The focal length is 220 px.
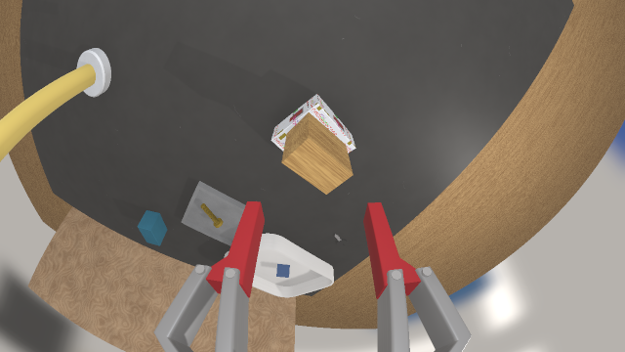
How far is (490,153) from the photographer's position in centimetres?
140.1

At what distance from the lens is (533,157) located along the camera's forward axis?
1.415 metres

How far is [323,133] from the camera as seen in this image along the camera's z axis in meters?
0.267

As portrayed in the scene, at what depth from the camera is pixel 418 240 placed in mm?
2097

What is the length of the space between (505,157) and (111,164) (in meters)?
2.371

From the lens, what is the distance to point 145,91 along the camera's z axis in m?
0.279

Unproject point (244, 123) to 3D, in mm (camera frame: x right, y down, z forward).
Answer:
(-104, -80, 328)

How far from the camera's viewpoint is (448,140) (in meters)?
0.345

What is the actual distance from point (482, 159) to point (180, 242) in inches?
78.55

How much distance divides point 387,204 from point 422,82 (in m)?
0.255

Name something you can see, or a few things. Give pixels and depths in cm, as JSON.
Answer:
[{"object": "block", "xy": [316, 154], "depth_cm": 23.8}, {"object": "tray", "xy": [298, 273], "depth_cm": 63.1}, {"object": "key", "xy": [340, 241], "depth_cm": 51.9}, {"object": "bolt", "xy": [212, 215], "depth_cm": 44.1}, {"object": "box", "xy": [152, 228], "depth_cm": 43.3}]

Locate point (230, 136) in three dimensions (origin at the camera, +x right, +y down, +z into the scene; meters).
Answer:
(-0.131, -0.064, 0.341)

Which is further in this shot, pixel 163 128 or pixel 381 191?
pixel 381 191

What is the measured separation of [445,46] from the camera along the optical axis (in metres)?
0.245

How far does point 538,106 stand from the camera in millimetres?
1091

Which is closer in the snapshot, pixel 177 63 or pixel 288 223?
pixel 177 63

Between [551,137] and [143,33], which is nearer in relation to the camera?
[143,33]

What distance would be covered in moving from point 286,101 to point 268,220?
26.9 cm
